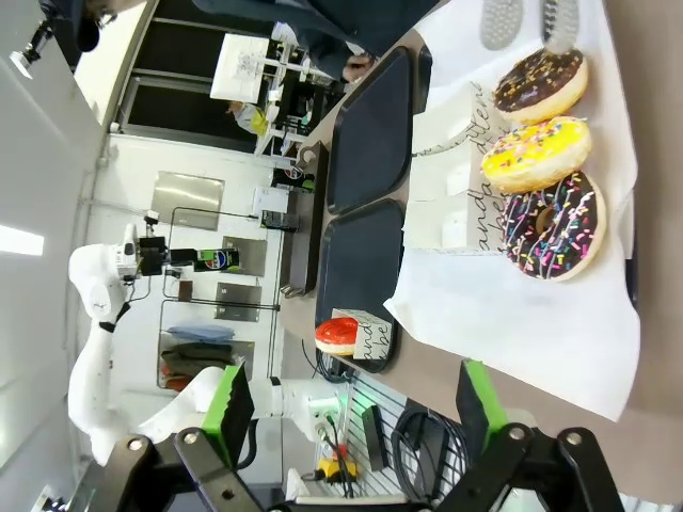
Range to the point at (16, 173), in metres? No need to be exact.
1.81

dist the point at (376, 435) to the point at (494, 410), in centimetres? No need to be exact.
81

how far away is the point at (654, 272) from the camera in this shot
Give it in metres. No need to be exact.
0.21

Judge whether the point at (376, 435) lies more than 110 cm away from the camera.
Nope

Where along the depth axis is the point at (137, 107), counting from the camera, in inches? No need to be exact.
126

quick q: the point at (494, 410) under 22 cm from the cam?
Yep

